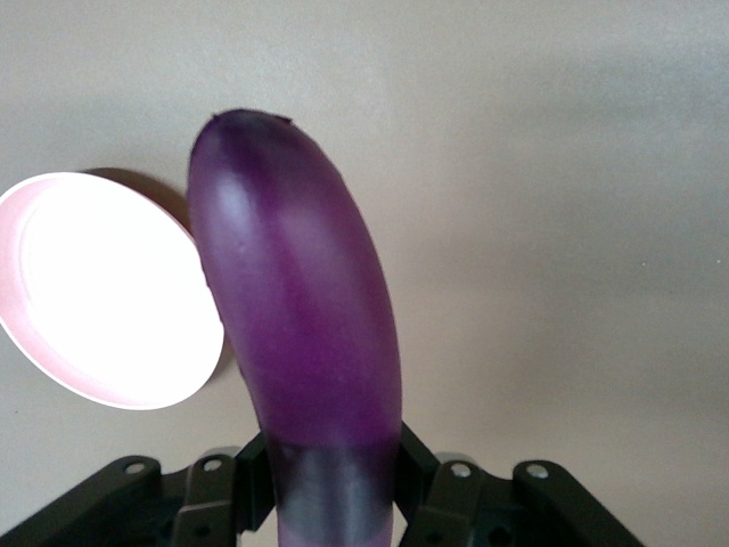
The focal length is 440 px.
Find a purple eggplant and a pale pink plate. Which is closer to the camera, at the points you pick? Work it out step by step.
Purple eggplant: at (292, 268), depth ≈ 8.8 cm
Pale pink plate: at (107, 307), depth ≈ 36.2 cm
Depths: 8.8 < 36.2
Answer: purple eggplant
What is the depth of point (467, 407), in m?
0.353
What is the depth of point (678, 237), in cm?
28.0
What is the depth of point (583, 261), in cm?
29.5
